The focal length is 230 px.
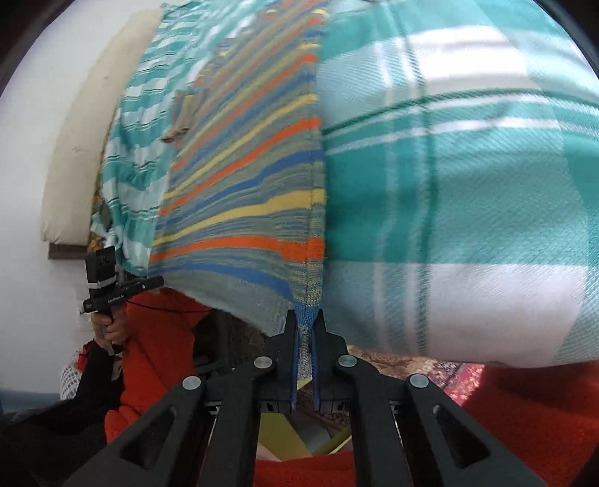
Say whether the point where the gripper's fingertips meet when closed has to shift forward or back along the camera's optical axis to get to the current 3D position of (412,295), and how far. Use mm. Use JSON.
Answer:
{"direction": "back", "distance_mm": 30}

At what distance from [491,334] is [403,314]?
0.047m

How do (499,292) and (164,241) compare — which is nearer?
(499,292)

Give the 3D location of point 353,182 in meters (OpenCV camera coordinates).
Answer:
(0.029, -0.042, 0.122)

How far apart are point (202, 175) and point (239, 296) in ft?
0.584

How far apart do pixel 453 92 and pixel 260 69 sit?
236mm

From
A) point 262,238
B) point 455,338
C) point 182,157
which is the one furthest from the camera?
point 182,157

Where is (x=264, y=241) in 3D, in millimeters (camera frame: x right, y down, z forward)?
(-27, -12, 165)

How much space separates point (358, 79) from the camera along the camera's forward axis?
0.122 metres

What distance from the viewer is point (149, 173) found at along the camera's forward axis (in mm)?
572

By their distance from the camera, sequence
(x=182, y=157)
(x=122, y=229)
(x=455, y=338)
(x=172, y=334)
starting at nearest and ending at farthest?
(x=455, y=338) < (x=182, y=157) < (x=172, y=334) < (x=122, y=229)

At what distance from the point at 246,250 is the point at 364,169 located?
116mm

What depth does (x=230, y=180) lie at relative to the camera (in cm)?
21.8

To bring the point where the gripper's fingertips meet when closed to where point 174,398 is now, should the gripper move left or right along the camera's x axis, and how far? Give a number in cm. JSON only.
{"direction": "left", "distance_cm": 4.2}

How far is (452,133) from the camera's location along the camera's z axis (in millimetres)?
86

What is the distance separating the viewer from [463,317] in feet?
0.268

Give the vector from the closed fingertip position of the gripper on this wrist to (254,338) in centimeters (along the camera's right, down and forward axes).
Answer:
(-20.7, 31.3, 81.5)

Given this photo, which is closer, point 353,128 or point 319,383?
point 319,383

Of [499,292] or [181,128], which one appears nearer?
[499,292]

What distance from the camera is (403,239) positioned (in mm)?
103

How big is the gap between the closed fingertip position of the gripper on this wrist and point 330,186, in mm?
80

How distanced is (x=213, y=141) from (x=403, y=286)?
28.8cm

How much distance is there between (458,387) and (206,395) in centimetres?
64.2

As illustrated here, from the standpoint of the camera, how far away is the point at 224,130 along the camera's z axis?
0.806 ft

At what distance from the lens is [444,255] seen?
0.288 ft

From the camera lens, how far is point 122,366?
297mm

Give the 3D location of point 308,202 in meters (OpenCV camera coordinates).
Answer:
(0.003, -0.031, 0.126)
